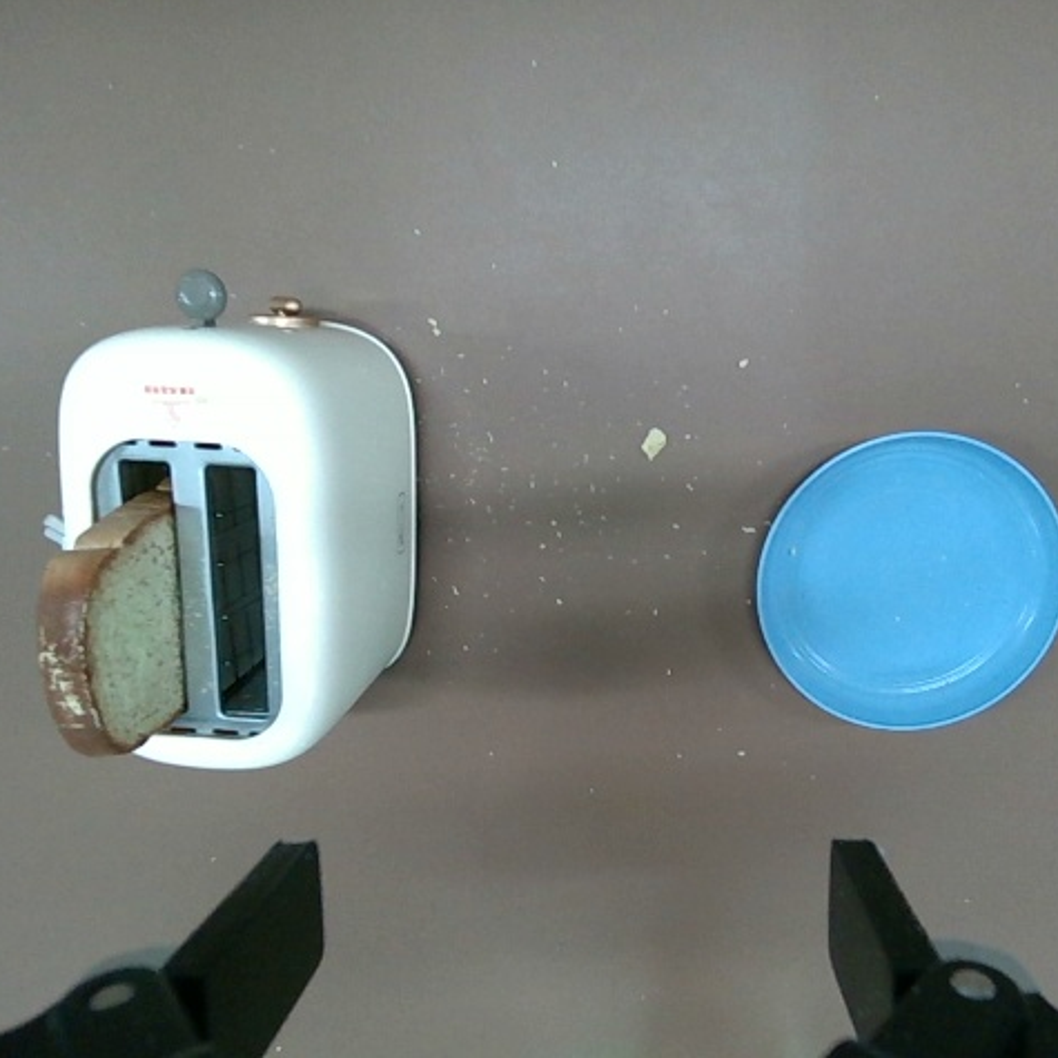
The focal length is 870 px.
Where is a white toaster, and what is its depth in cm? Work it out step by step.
Location: (277, 422)
Edge pixels: (233, 327), (246, 766)
Apparent size = √((246 - 233)² + (766 - 327)²) = 439 px
Real size ≈ 21.7 cm
Depth = focal length · real size / apparent size = 870 · 21.7 / 439 = 43.0 cm
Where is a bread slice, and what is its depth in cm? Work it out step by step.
Location: (108, 611)
Edge pixels: (103, 519), (117, 754)
Apparent size = √((117 - 103)² + (754 - 519)²) = 235 px
Real size ≈ 10.5 cm
Depth = focal length · real size / apparent size = 870 · 10.5 / 235 = 38.9 cm
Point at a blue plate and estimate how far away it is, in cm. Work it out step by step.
Location: (916, 562)
Edge pixels: (913, 433), (913, 729)
Apparent size = 729 - 433 = 296 px
Real size ≈ 19.7 cm
Depth = focal length · real size / apparent size = 870 · 19.7 / 296 = 57.9 cm
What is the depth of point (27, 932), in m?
0.656
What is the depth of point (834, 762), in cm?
60.2
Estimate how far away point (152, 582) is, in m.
0.397
